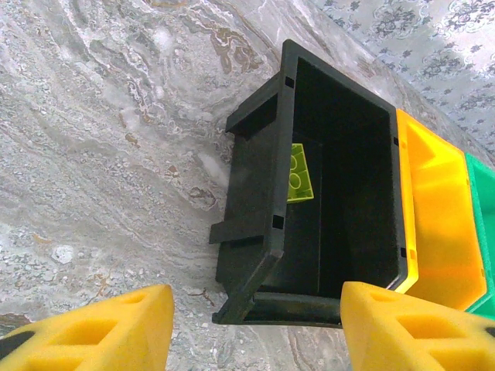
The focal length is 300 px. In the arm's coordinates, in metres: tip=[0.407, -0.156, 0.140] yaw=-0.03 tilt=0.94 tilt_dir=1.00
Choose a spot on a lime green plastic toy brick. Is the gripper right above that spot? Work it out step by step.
Lime green plastic toy brick: at (299, 182)
Spot straight below the gripper: (143, 292)
Gap right in the image ≈ 0.107 m
Gap up in the image ≈ 0.084 m
Image right, in the arm's axes = (cos(yaw), sin(yaw)) = (cos(-0.03), sin(-0.03)) = (1.000, -0.030)
Image up, in the arm's axes = (-sin(yaw), cos(yaw)) = (0.030, 1.000)
Move = gap right * image right + gap up * image up = 0.107 * (1.000, -0.030) + 0.084 * (0.030, 1.000) = (0.110, 0.081) m
New position = tip + move = (0.407, -0.156) + (0.110, 0.081) = (0.517, -0.075) m
Distance to move = sqrt(0.110^2 + 0.081^2) = 0.137 m
Lined up (within 0.02 m)? 0.137 >= 0.02, so no
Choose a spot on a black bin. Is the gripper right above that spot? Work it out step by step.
Black bin: at (303, 263)
Spot straight below the gripper: (143, 292)
Gap right in the image ≈ 0.129 m
Gap up in the image ≈ 0.023 m
Image right, in the arm's axes = (cos(yaw), sin(yaw)) = (cos(-0.03), sin(-0.03)) = (1.000, -0.030)
Image up, in the arm's axes = (-sin(yaw), cos(yaw)) = (0.030, 1.000)
Move = gap right * image right + gap up * image up = 0.129 * (1.000, -0.030) + 0.023 * (0.030, 1.000) = (0.130, 0.019) m
New position = tip + move = (0.407, -0.156) + (0.130, 0.019) = (0.537, -0.137) m
Distance to move = sqrt(0.130^2 + 0.019^2) = 0.131 m
Lined up (within 0.02 m)? 0.131 >= 0.02, so no
